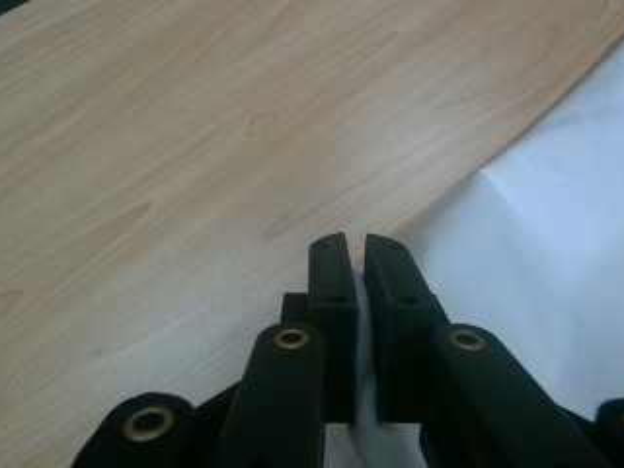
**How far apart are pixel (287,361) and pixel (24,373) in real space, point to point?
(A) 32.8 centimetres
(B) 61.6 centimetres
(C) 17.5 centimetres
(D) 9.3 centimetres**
(C)

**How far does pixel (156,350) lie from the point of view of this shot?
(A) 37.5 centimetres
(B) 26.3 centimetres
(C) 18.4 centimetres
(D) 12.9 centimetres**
(C)

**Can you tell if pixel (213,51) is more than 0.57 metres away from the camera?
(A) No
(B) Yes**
(A)

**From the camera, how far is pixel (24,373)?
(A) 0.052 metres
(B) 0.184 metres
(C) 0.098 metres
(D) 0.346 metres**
(B)

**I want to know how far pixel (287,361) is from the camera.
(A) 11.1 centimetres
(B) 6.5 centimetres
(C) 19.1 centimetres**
(B)

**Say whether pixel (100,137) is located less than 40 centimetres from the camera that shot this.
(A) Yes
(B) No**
(A)

